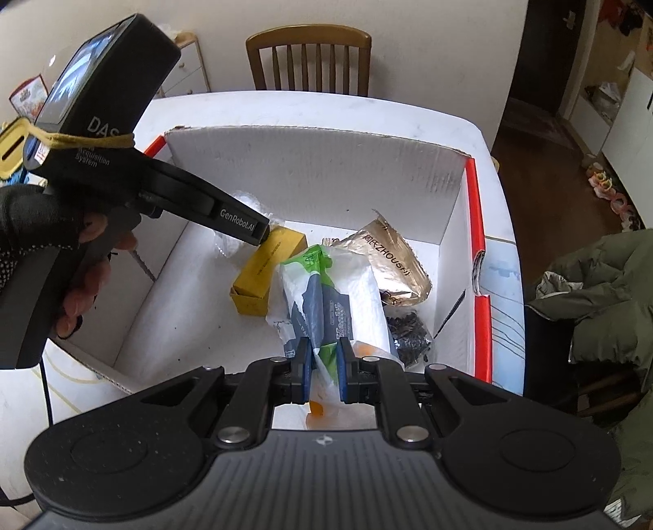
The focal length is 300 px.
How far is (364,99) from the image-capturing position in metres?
0.464

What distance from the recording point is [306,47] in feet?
2.879

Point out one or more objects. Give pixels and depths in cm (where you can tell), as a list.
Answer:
- cardboard box (318, 179): 25.7 cm
- gold foil pouch (392, 261): 21.2 cm
- white-and-green plastic packet (331, 294): 15.4 cm
- yellow carton (265, 273)
- small dark bag (408, 330): 21.1 cm

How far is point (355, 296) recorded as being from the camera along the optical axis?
160 mm

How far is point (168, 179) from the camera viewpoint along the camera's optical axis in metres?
0.116

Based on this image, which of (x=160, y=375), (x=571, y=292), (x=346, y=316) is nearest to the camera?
(x=346, y=316)

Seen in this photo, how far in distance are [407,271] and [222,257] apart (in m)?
0.179

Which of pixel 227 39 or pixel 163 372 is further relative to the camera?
pixel 227 39

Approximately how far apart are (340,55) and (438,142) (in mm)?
766

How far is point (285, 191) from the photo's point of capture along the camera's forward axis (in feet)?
0.912

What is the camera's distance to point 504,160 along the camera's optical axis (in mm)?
1553

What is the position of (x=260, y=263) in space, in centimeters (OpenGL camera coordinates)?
(-5.0, 0.7, -24.3)

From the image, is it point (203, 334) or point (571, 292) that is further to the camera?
point (571, 292)

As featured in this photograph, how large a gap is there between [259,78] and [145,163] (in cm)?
109.7

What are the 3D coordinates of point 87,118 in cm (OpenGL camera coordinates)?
(-9.3, 6.1, -8.1)

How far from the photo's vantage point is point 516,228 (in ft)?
4.108

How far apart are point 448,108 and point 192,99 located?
96.4cm

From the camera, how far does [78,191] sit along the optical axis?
0.315 feet
